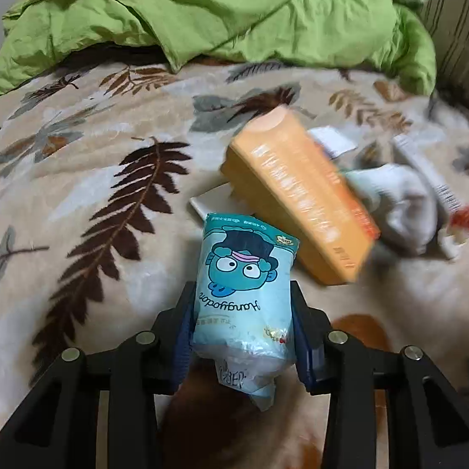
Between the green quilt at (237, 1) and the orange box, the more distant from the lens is the green quilt.
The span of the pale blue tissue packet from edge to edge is 4 centimeters.
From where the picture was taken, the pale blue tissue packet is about 9 centimeters away.
